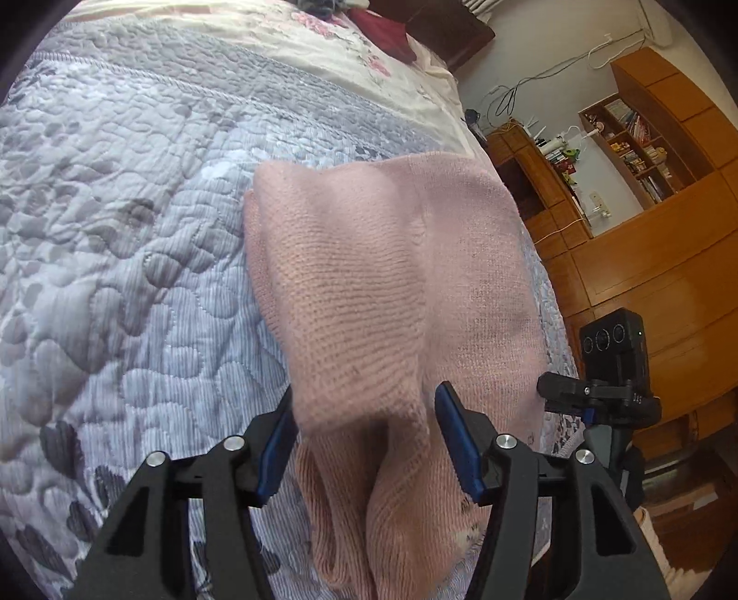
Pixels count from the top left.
Prompt: What's the depth to the surface at [507, 343]?
Response: 17.6 cm or so.

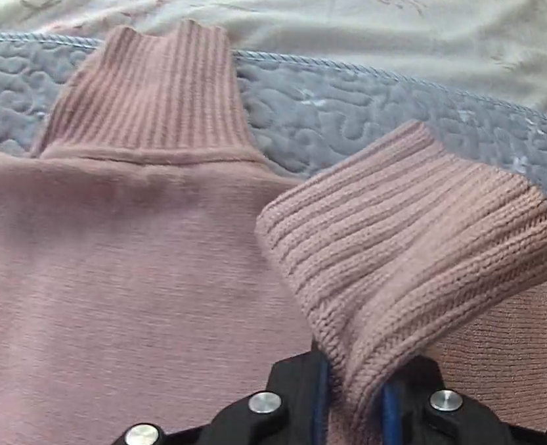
Prompt: What's the depth to the surface at [162, 73]?
Response: 28.6 cm or so.

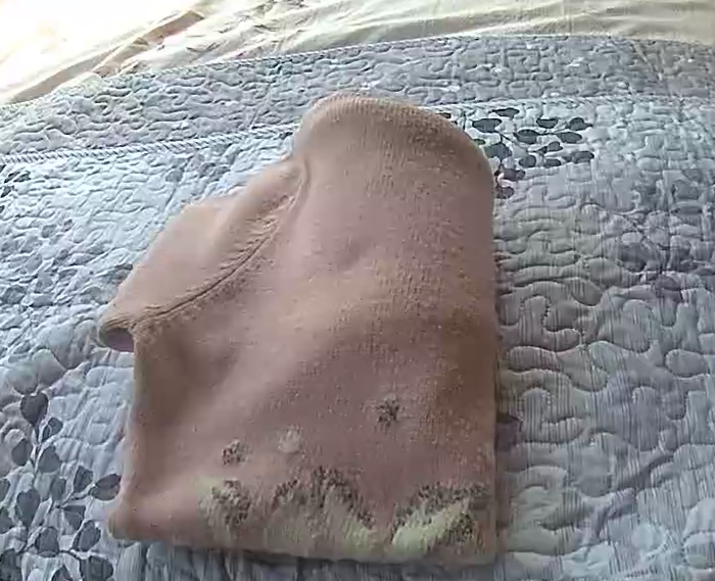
Prompt: What's the depth to the surface at [519, 369]?
Response: 36.7 cm or so.

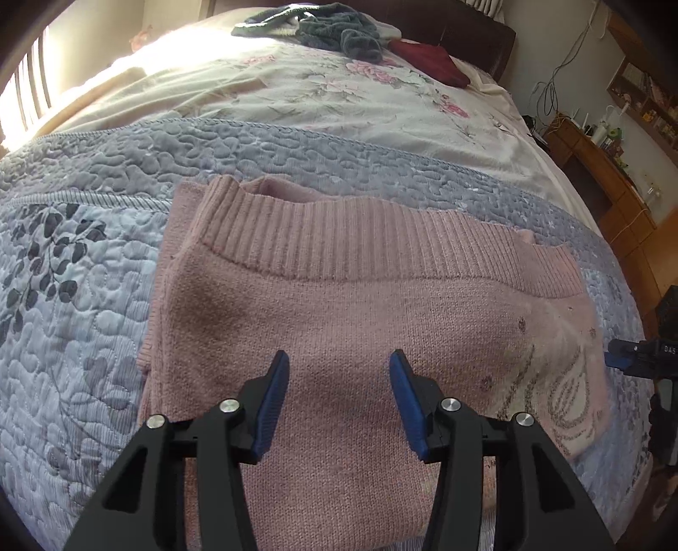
Prompt: What's the depth to the surface at [379, 309]?
Response: 16.6 cm or so.

